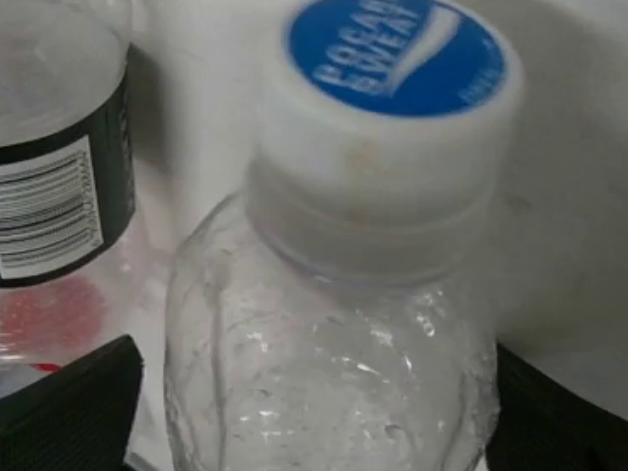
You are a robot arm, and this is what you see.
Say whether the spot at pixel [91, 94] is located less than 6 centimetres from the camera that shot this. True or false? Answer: false
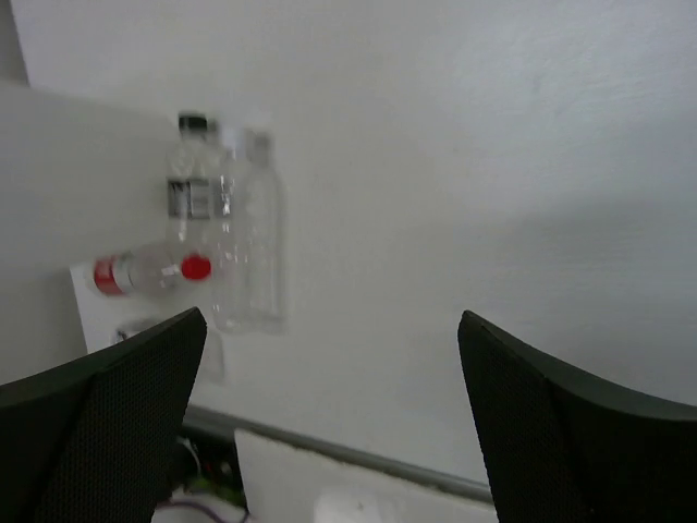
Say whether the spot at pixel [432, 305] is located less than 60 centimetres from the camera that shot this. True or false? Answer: true
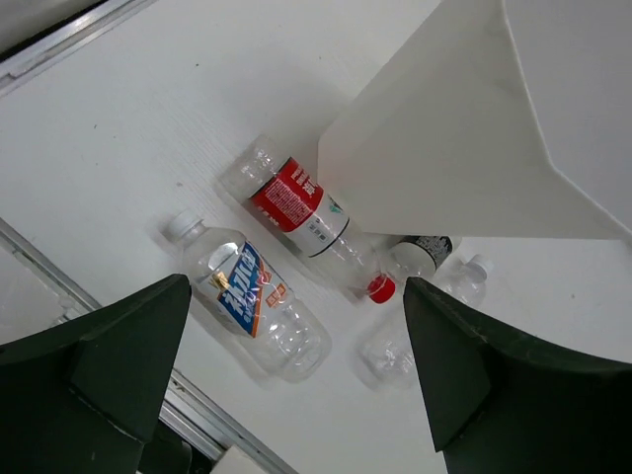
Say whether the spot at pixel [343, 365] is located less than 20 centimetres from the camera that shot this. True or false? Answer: false
